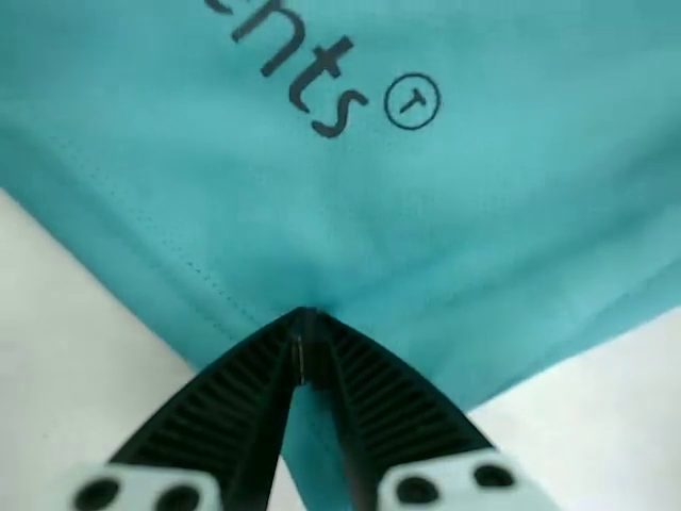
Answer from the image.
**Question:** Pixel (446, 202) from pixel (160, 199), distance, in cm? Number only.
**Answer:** 7.2

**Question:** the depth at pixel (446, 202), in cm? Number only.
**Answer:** 12.2

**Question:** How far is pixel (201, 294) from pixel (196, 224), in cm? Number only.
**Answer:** 1.9

